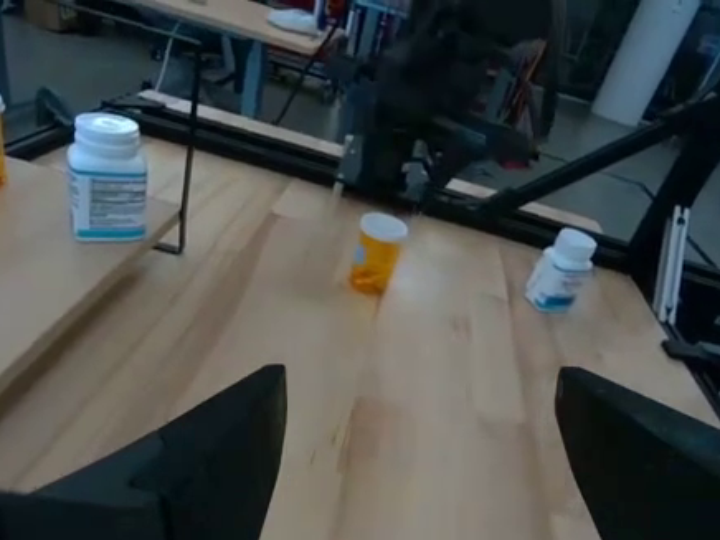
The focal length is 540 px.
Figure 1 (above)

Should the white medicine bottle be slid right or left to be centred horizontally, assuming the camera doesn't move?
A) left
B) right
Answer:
A
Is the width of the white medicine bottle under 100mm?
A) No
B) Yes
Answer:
B
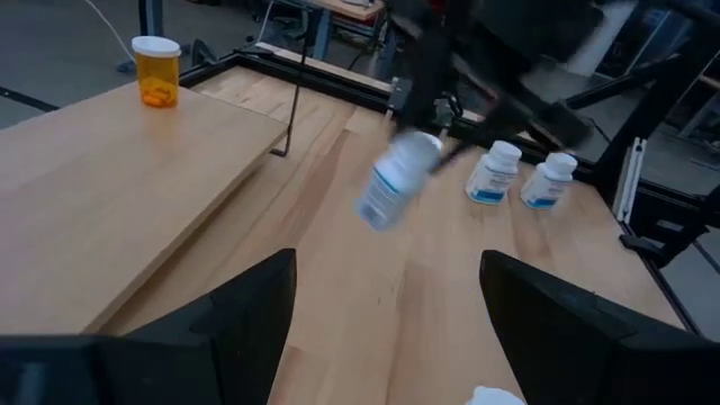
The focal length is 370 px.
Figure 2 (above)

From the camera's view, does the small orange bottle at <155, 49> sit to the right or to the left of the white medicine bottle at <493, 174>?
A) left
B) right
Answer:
A
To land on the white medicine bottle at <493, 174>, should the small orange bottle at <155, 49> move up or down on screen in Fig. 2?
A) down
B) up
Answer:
A
